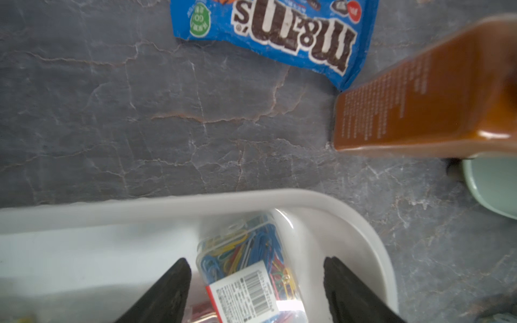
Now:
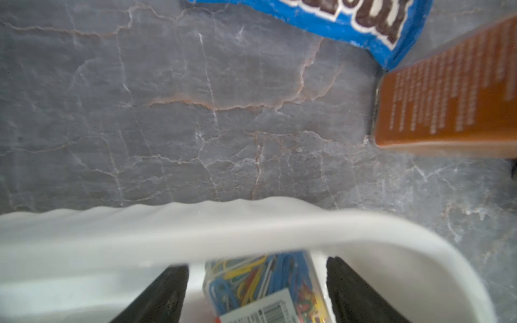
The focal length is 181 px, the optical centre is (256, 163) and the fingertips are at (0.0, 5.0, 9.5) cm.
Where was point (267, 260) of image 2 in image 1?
[247, 240]
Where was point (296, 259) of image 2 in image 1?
[270, 238]
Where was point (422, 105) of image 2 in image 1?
[359, 119]
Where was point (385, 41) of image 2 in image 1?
[336, 69]
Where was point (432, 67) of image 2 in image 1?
[365, 92]
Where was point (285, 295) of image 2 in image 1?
[261, 266]
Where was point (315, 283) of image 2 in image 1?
[285, 257]
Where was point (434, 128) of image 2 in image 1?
[366, 136]
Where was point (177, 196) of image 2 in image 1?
[174, 193]
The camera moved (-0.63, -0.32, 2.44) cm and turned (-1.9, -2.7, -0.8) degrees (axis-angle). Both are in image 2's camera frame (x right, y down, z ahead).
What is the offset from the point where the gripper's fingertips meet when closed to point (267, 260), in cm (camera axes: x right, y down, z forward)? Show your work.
Same point in image 1: (247, 240)
Lens distortion: small
With the camera's turn undone = (247, 240) rotated by (1.9, 2.7, 0.8) degrees = (255, 233)
Shift in y = 233 - 260 = -27 px
Pixels from centre = 233 - 163 = 70 px
Depth = (focal length * move down - pixels from centre * move ahead) / shift = (181 * (-0.32) - 70 * 2.44) / (-27) = (-57.92 - 170.8) / (-27) = -228.72 / (-27) = 8.5 cm
Right of the camera ~ 0.5 cm
Down from the camera ~ 4.2 cm
From the fingertips = (right, down, depth) - fingertips = (0.5, 4.2, 8.5) - (0.0, 5.0, 9.5) = (0.5, -0.8, -1.0) cm
Between the fingers? maybe
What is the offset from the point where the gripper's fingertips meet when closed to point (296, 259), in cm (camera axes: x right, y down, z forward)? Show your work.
Same point in image 1: (270, 238)
Lens distortion: small
With the camera's turn undone = (270, 238) rotated by (1.9, 2.7, 0.8) degrees = (277, 232)
Shift in y = 232 - 259 = -27 px
Pixels from centre = 232 - 163 = 69 px
Depth = (focal length * move down - pixels from centre * move ahead) / shift = (181 * (-0.32) - 69 * 2.44) / (-27) = (-57.92 - 168.36) / (-27) = -226.28 / (-27) = 8.4 cm
Right of the camera ~ 1.8 cm
Down from the camera ~ 4.1 cm
From the fingertips = (right, down, depth) - fingertips = (1.8, 4.1, 8.4) - (0.0, 5.0, 9.5) = (1.8, -0.9, -1.1) cm
Between the fingers? maybe
